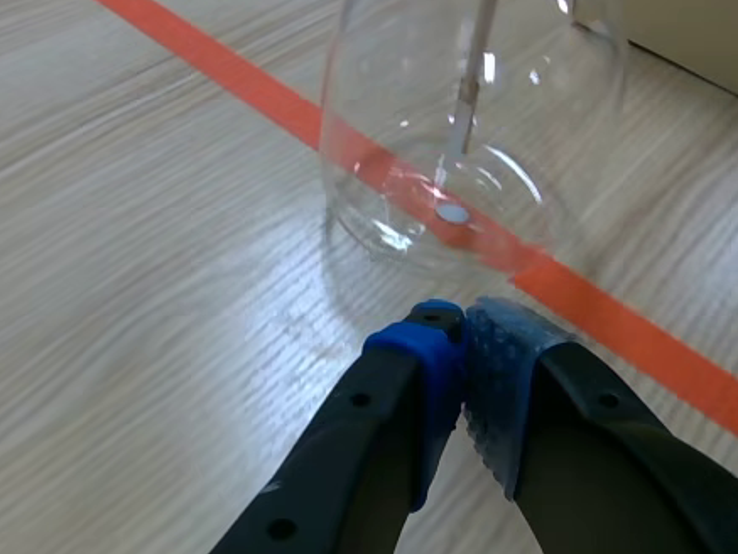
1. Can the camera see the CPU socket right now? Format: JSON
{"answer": false}
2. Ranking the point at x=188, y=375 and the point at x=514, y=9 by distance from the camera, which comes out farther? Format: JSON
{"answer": "point at x=188, y=375"}
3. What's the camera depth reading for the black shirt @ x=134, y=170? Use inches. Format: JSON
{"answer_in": null}
